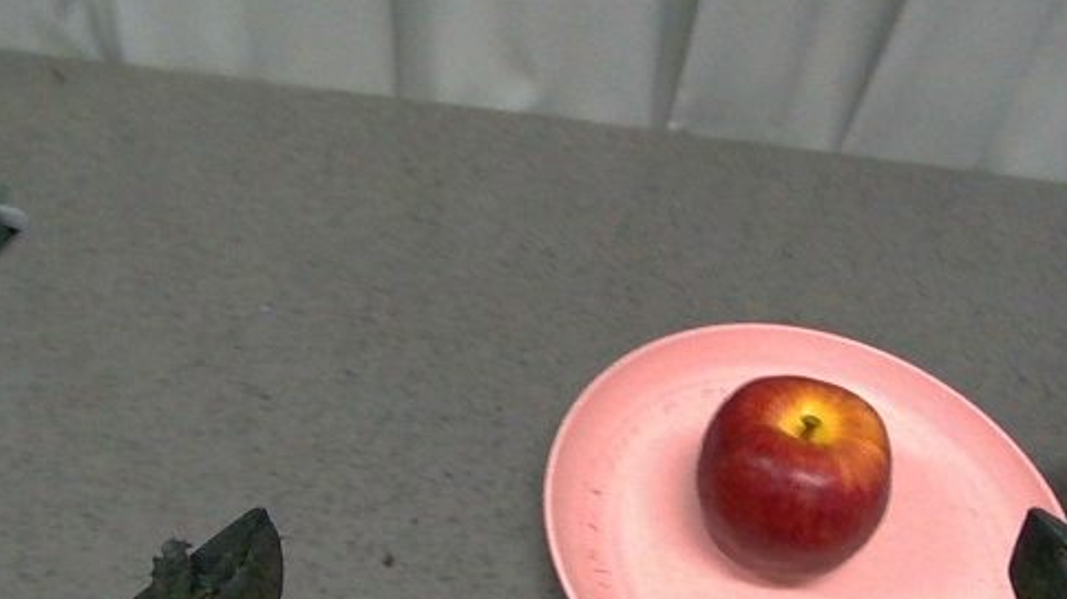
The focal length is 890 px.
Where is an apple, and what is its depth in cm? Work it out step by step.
Pixel: (796, 454)
Edges: (794, 376), (794, 578)
Apparent size = 578 − 376 = 202 px
True size ≈ 8.0 cm
Distance from the camera = focal length × true size ÷ apparent size = 890 × 8.0 ÷ 202 = 35.2 cm
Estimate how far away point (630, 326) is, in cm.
49.0
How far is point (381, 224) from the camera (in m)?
0.539
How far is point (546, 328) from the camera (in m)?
0.483
